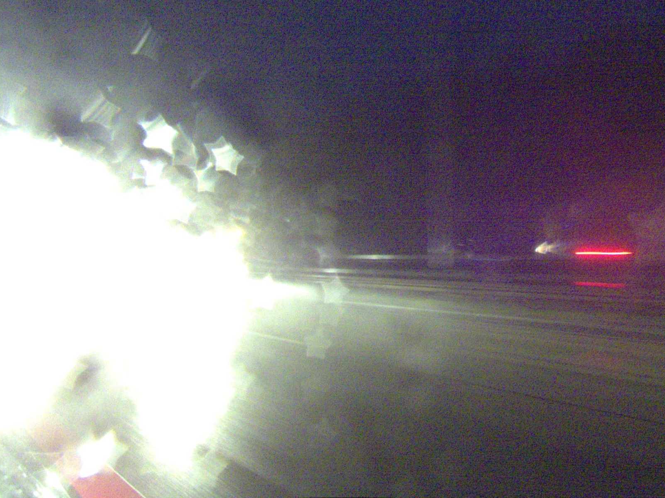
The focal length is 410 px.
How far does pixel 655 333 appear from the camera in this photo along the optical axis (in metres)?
7.06

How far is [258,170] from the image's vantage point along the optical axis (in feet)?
224

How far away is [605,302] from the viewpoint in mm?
8389

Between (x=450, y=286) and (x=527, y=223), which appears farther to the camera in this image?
(x=527, y=223)

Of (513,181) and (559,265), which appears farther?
(513,181)

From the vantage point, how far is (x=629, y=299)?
26.0 feet

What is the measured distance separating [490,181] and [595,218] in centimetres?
1113

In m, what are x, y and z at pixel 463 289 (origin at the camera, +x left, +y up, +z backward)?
(-3.33, -0.99, -10.43)

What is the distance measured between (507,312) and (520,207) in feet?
117

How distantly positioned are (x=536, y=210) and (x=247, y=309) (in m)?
38.5

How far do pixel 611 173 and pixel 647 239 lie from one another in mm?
7442

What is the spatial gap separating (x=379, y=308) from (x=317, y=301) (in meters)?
2.51

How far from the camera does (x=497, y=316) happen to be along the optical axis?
29.8 ft

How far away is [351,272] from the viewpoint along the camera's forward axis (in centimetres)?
1323

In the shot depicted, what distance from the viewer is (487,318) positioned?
9247mm

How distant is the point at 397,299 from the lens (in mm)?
11395

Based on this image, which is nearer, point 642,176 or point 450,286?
point 450,286

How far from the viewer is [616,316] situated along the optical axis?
774cm

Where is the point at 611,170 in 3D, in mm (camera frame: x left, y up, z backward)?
(-25971, 7102, -37564)

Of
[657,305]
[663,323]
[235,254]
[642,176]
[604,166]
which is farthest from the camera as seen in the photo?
[642,176]

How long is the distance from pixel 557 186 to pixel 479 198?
324 inches

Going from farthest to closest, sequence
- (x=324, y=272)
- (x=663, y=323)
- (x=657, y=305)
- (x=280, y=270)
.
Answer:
(x=280, y=270) → (x=324, y=272) → (x=657, y=305) → (x=663, y=323)

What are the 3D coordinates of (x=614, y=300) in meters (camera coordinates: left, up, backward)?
(-5.68, -1.00, -8.12)
